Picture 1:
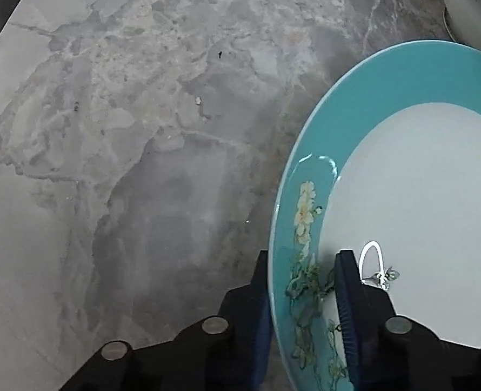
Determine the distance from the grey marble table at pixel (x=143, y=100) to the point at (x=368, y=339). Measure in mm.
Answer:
125 mm
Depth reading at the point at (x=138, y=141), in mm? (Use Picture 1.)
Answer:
136 mm
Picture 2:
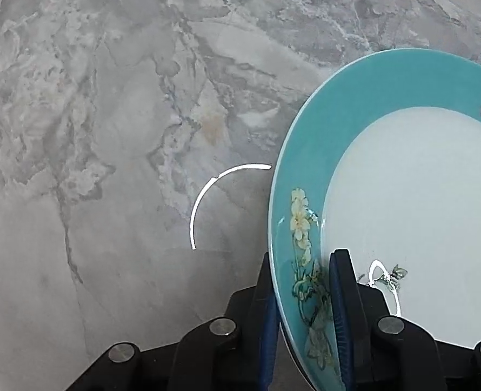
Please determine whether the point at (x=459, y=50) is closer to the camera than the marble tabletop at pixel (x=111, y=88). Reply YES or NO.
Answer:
NO
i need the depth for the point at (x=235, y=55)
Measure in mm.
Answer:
200 mm
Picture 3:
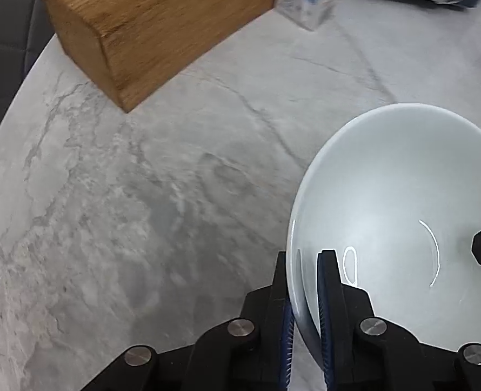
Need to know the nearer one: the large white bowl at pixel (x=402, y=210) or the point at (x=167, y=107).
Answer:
the large white bowl at pixel (x=402, y=210)
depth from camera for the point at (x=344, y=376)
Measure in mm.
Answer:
67 mm
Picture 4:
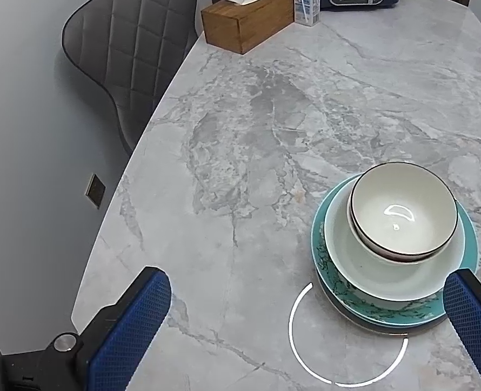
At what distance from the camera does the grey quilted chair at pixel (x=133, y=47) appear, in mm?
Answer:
911 mm
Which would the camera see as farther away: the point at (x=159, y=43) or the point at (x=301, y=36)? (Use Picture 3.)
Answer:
the point at (x=301, y=36)
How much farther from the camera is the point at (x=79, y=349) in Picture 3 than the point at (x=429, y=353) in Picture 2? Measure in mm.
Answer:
143 mm
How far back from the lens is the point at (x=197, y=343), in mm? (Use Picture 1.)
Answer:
76 mm
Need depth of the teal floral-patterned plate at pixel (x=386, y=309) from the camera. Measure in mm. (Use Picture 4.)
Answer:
339 mm
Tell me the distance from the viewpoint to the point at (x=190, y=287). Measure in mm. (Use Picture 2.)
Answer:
167 mm
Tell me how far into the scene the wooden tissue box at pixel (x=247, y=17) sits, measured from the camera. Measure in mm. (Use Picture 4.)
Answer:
661 mm
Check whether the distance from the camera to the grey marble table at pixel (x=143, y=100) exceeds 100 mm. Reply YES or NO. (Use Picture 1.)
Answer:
YES
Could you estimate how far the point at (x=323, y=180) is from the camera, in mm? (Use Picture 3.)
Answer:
118 mm
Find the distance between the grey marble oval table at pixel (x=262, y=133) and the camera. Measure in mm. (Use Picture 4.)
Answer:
565 mm
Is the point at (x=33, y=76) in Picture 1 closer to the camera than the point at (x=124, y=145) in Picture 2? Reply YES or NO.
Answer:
YES
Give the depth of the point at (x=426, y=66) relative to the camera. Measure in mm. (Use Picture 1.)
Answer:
131 mm
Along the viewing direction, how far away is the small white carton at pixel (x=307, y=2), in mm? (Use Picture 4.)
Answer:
707 mm
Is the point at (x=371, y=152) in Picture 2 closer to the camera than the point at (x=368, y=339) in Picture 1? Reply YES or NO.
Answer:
NO
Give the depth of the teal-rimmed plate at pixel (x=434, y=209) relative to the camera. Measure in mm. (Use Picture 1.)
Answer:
141 mm
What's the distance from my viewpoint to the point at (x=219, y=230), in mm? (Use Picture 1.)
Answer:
134 mm
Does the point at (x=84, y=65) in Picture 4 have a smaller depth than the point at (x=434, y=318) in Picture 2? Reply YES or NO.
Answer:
NO
